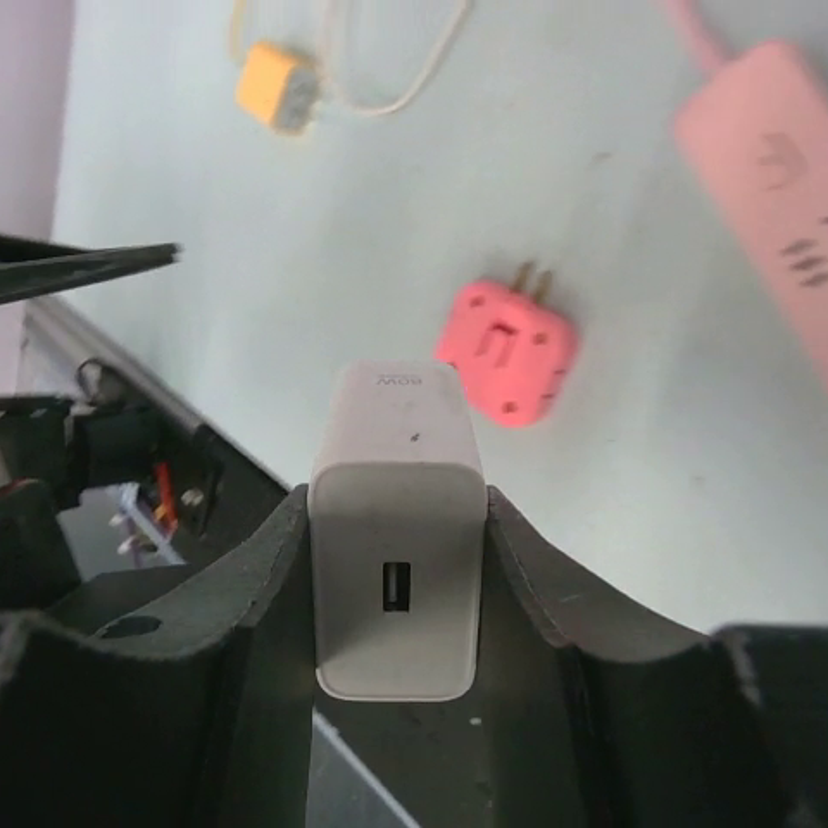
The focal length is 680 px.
To fit around the yellow plug, the fingers should spread 4.9cm.
The distance from the camera to the yellow plug is 39.4cm.
